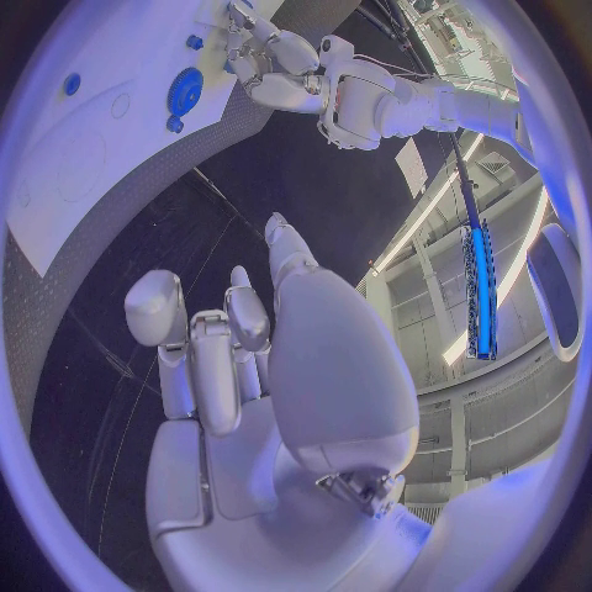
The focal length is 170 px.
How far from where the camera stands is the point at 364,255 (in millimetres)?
1199

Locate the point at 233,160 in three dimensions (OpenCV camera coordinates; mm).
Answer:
(-339, -644, 839)

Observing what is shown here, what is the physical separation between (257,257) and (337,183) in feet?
2.086

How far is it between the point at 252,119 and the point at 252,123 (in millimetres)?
34

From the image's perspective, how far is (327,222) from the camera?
42.07 inches

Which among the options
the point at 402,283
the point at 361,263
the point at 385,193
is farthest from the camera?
the point at 402,283

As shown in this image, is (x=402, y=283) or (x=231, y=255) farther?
(x=402, y=283)

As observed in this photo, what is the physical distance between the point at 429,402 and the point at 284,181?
217.7 cm

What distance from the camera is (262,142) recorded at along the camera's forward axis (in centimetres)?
80.8

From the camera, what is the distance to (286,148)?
837 millimetres

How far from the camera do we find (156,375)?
54.1 cm

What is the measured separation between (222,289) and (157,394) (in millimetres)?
500

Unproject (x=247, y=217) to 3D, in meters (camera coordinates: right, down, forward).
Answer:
(-0.280, -0.404, 1.015)

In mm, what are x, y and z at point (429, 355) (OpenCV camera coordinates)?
(2220, 772, 2039)

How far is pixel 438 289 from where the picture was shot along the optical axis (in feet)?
5.758

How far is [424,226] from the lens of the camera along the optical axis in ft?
8.434

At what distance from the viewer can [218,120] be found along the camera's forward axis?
0.279 meters

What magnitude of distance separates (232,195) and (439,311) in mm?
2526

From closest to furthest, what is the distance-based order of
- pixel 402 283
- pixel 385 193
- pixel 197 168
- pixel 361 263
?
pixel 197 168, pixel 385 193, pixel 361 263, pixel 402 283

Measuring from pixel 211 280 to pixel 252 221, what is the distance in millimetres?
438

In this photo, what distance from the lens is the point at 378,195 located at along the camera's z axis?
0.982 m
